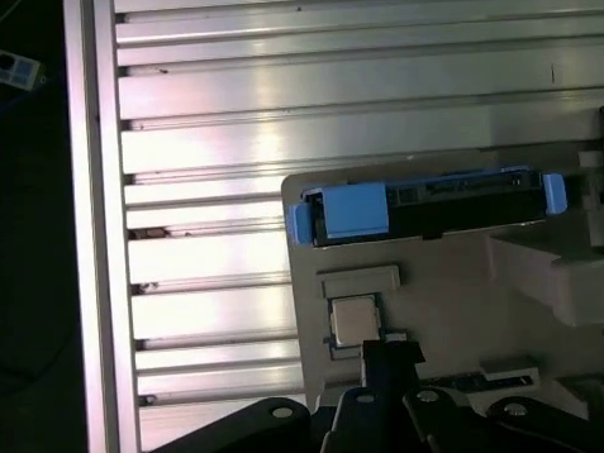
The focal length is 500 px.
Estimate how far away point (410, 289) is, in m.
0.36
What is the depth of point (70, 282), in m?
1.15
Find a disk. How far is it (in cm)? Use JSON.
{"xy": [422, 213], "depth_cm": 21.3}
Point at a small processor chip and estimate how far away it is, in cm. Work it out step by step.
Pixel: (357, 319)
Edges: (330, 324), (379, 318)
Size in pixels = sqrt((379 - 330)^2 + (324 - 318)^2) = 49 px
Actual size: about 3.4 cm
Distance from the camera = focal length * actual size / size in pixels = 500 * 3.4 / 49 = 34.7 cm
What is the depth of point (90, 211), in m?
0.36
